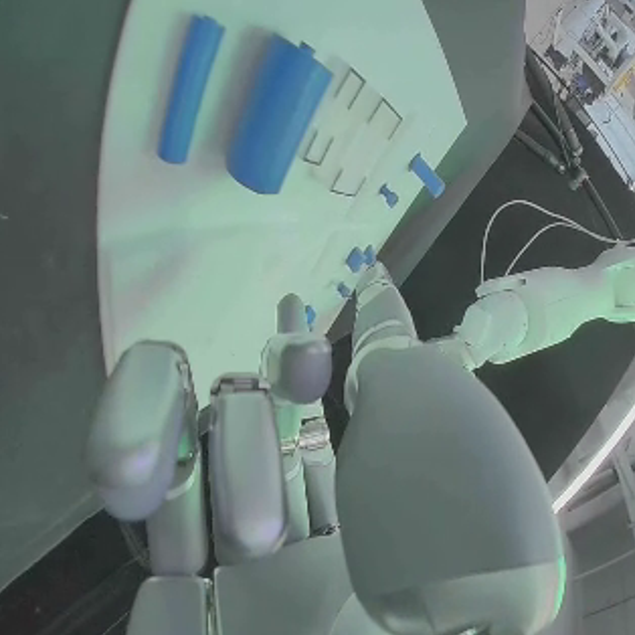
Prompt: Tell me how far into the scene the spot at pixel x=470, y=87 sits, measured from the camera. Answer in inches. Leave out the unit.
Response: 10.3

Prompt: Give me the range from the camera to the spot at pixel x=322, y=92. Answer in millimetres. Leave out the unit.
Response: 121

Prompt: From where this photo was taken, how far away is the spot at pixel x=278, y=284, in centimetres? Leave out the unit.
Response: 28.2

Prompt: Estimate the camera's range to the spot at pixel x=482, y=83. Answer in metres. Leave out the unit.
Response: 0.271

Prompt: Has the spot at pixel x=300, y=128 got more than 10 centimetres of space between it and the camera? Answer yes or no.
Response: yes

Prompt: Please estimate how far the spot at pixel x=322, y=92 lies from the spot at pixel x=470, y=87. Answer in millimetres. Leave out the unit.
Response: 265

